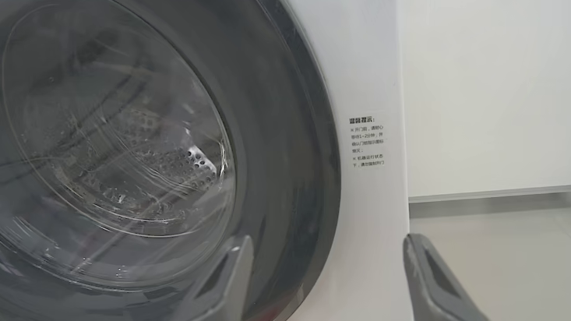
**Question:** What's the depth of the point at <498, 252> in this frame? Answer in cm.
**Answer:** Approx. 88.9 cm.

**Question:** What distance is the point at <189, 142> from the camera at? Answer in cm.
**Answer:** Approx. 43.5 cm.

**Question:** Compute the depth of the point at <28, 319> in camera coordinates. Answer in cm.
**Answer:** Approx. 45.4 cm.

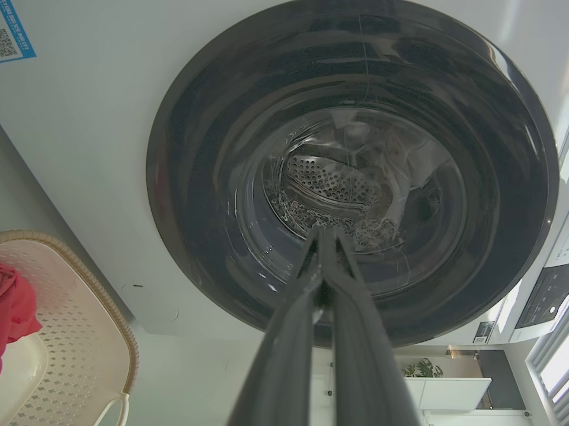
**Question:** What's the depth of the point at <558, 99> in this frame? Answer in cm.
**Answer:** Approx. 25.4 cm.

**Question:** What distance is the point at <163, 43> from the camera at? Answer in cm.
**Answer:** Approx. 30.9 cm.

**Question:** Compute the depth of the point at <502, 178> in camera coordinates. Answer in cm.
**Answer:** Approx. 28.1 cm.

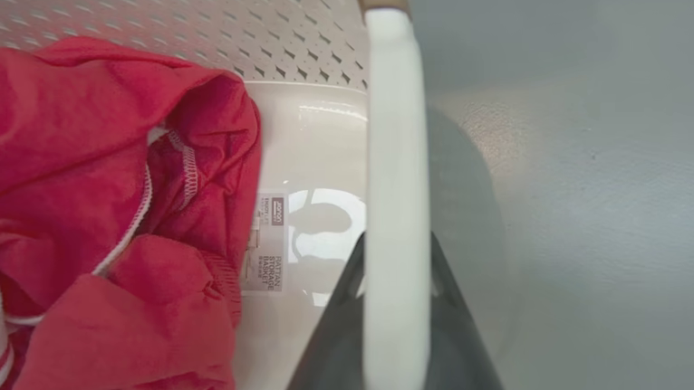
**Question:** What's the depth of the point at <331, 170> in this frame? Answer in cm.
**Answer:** Approx. 23.8 cm.

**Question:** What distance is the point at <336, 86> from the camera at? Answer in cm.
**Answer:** Approx. 23.3 cm.

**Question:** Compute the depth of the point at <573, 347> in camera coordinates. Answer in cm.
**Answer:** Approx. 19.4 cm.

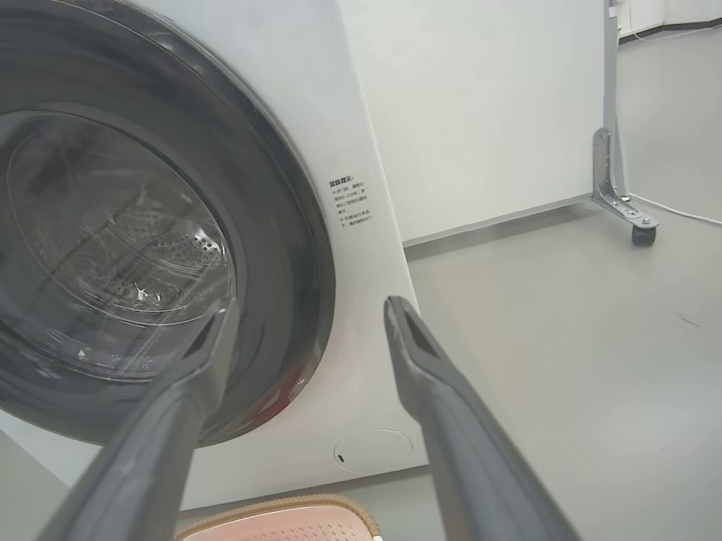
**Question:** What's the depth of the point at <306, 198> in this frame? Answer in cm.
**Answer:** Approx. 33.1 cm.

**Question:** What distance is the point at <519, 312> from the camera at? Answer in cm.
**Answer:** Approx. 85.7 cm.

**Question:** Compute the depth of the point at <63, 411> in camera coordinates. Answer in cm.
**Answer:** Approx. 40.9 cm.

